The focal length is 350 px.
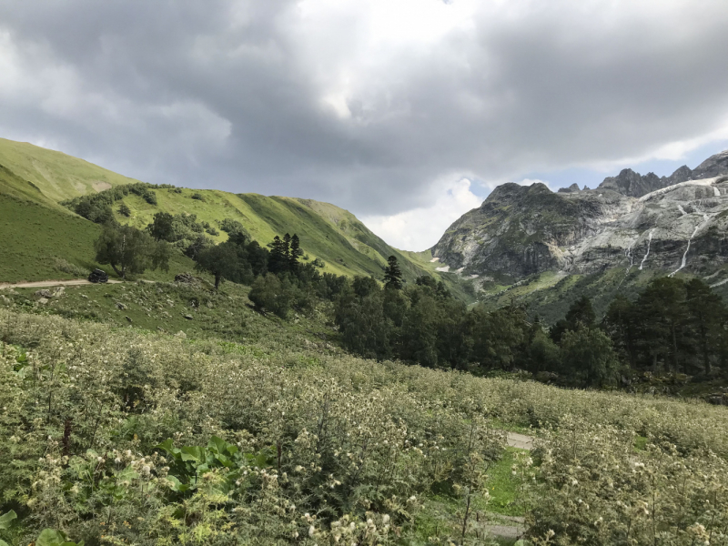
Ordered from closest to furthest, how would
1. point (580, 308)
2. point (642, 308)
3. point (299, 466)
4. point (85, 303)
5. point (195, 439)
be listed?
point (299, 466), point (195, 439), point (85, 303), point (642, 308), point (580, 308)

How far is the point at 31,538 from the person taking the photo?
5.22 metres

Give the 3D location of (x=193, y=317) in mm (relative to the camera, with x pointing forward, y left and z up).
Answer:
(44938, 22111, -5719)

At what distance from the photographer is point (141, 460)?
548 centimetres

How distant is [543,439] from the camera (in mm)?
11656

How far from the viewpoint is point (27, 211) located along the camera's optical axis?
61719 millimetres

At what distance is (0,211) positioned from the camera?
57.1 m

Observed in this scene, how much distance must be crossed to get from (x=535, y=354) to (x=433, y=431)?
5777 centimetres

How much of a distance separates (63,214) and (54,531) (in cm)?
8621

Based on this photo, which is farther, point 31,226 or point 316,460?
point 31,226

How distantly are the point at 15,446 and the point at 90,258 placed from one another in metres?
63.2

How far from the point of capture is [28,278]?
1569 inches

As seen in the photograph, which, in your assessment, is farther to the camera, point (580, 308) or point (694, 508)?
point (580, 308)

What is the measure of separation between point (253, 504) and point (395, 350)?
6152 centimetres

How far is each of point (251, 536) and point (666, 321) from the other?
6990 cm

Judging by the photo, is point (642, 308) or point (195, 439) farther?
point (642, 308)

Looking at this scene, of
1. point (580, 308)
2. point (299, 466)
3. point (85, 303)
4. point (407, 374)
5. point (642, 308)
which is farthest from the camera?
point (580, 308)

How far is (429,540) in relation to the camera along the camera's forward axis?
623cm

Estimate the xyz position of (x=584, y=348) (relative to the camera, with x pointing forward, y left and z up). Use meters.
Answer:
(48.06, -30.59, -10.41)

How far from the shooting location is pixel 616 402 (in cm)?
2361

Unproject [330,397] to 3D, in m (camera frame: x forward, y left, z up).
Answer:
(8.93, 0.86, -3.20)

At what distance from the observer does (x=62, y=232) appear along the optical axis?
6156 cm

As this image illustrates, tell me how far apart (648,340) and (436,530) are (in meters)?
67.3
